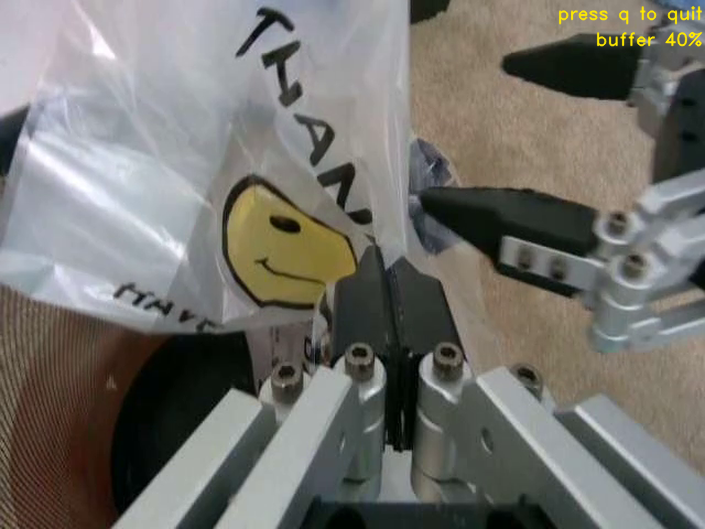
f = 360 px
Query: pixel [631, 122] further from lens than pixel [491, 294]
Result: Yes
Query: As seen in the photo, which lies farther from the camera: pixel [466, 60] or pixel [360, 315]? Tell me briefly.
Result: It's pixel [466, 60].
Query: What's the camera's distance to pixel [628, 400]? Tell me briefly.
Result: About 0.525 m.
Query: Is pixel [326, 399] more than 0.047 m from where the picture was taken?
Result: Yes
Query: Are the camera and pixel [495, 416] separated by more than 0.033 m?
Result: Yes
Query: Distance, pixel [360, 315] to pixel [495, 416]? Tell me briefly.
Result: My estimate is 0.044 m.
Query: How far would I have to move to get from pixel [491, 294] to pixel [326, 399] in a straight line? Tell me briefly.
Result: About 0.483 m apart.
